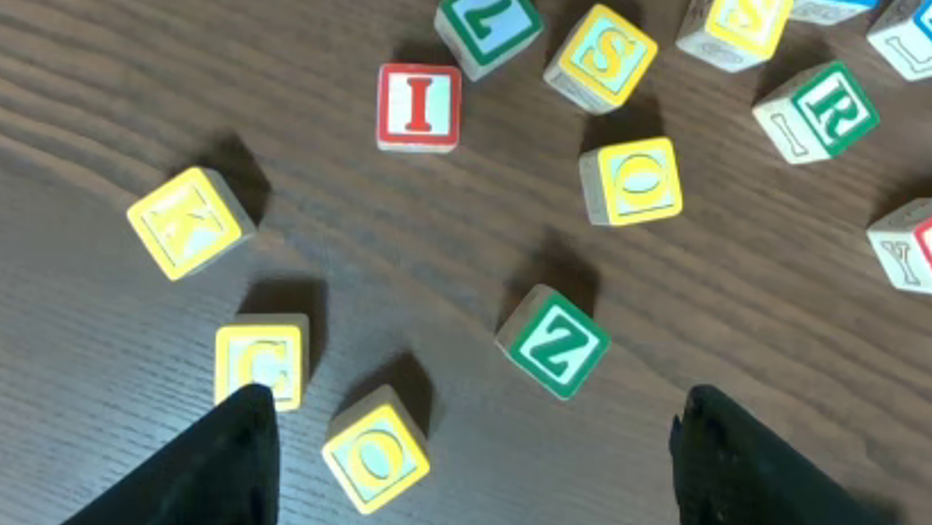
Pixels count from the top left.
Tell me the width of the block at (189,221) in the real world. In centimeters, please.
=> about 3.4 cm
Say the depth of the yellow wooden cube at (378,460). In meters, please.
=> about 0.263 m
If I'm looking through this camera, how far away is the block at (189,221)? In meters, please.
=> about 0.260 m
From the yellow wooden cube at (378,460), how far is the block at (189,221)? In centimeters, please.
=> about 10.8 cm
